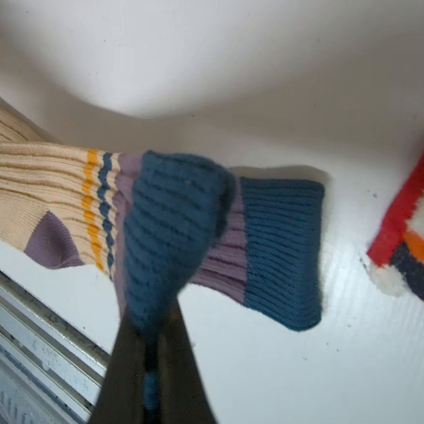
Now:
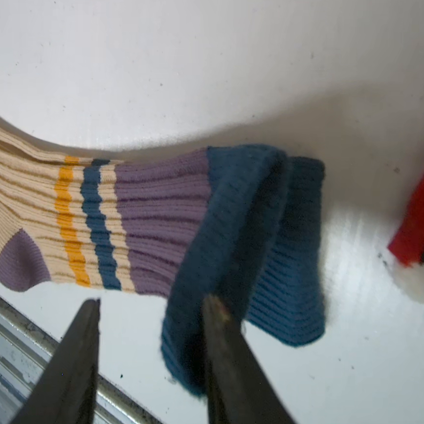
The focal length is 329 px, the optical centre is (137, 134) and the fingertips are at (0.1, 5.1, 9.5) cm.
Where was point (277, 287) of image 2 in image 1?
[285, 282]
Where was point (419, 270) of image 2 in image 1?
[389, 270]
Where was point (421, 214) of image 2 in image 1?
[391, 228]
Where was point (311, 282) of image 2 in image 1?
[312, 278]
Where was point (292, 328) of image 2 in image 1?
[296, 315]
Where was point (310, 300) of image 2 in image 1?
[311, 292]
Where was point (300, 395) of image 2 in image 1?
[294, 374]
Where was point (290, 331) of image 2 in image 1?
[295, 317]
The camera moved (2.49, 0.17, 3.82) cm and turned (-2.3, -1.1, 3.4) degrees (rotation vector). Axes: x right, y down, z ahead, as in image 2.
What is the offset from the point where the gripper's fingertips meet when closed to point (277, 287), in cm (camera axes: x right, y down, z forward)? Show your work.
Match in image 1: (285, 282)
Lens distortion: small, but non-square pixels can throw off triangulation
Depth ≈ 13.2 cm
Right of the camera ≈ 5.6 cm
Down from the camera ≈ 5.7 cm
Offset = (right, down, depth) − fingertips = (5.6, 5.7, 13.2) − (0.1, 5.1, 9.5) = (5.5, 0.6, 3.7) cm
Would closing now pinch that exact spot? no
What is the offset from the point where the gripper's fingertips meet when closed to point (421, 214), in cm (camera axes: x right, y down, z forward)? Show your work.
Match in image 1: (391, 228)
Lens distortion: small
Corrected for the turn = (391, 228) rotated by (2.3, 1.1, -3.4) degrees = (403, 200)
Disparity in x = 403 − 421 = -18 px
Pixels from centre = 403 − 137 = 266 px
Depth = (focal length × move right − pixels from centre × move ahead) / disparity = (329 × 2.49 − 266 × 3.82) / (-18) = (819.21 − 1016.12) / (-18) = -196.91 / (-18) = 10.9 cm
Right of the camera ≈ 9.4 cm
Down from the camera ≈ 2.4 cm
Offset = (right, down, depth) − fingertips = (9.4, 2.4, 10.9) − (0.1, 5.1, 9.5) = (9.3, -2.7, 1.4) cm
Would closing now pinch that exact spot? no
